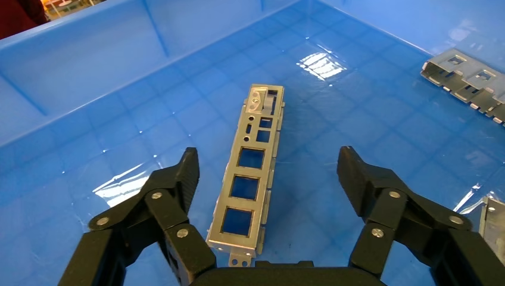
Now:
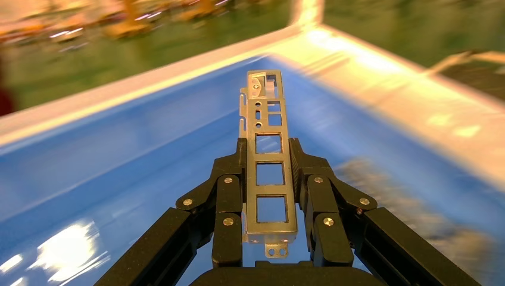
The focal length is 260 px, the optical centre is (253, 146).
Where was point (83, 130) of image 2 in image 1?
[82, 28]
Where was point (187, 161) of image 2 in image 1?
[216, 72]
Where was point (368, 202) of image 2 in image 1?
on the gripper
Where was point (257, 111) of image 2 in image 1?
moved
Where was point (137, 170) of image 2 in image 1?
[157, 85]
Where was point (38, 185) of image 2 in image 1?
[45, 100]
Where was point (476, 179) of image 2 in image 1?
out of view
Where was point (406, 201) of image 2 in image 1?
out of view
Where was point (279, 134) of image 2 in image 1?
moved
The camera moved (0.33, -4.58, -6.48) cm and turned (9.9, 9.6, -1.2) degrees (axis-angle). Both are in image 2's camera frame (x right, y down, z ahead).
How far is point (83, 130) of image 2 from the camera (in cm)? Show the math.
In image 1: (82, 28)
Lens distortion: small
With the camera's turn undone = (82, 28) rotated by (-9.9, -9.6, 1.2) degrees = (28, 63)
Disparity in y = 63 − 130 = -67 px
Pixels from centre = 63 − 146 = -83 px
Depth = (focal length × move down − pixels from centre × move ahead) ÷ disparity = (260 × (-4.58) − (-83) × (-6.48)) ÷ (-67) = (-1190.8 − 537.84) ÷ (-67) = -1728.64 ÷ (-67) = 25.8 cm
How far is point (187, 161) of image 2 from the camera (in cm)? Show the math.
In image 1: (216, 72)
Lens distortion: small
With the camera's turn undone = (216, 72) rotated by (-9.9, -9.6, 1.2) degrees = (173, 116)
Disparity in y = 116 − 161 = -45 px
Pixels from centre = 116 − 146 = -30 px
Depth = (focal length × move down − pixels from centre × move ahead) ÷ disparity = (260 × (-4.58) − (-30) × (-6.48)) ÷ (-45) = (-1190.8 − 194.4) ÷ (-45) = -1385.2 ÷ (-45) = 30.8 cm
